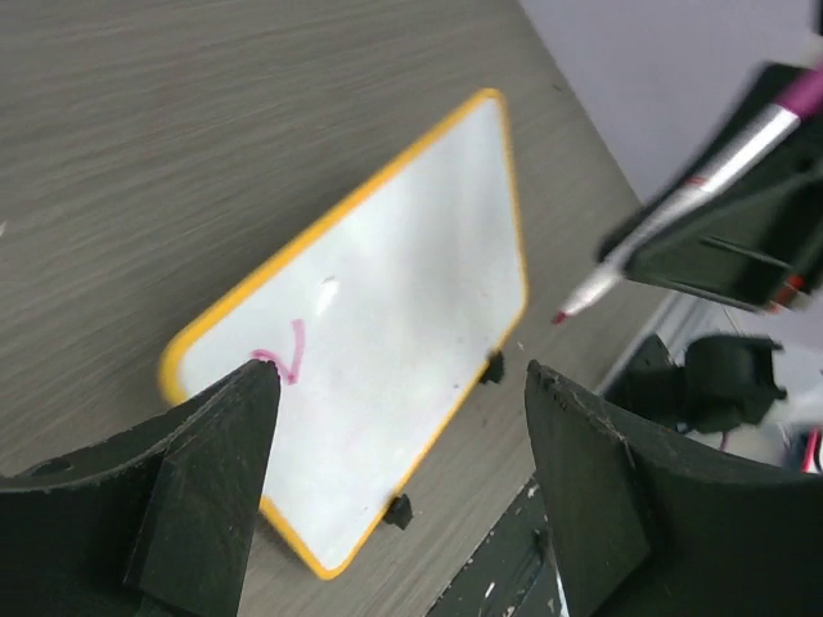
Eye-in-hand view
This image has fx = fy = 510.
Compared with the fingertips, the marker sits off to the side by one hundred sixty-four millimetres to the right.
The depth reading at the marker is two hundred six millimetres.
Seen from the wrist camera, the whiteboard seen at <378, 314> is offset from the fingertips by sixteen millimetres to the left.
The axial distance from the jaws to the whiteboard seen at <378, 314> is one hundred twelve millimetres.
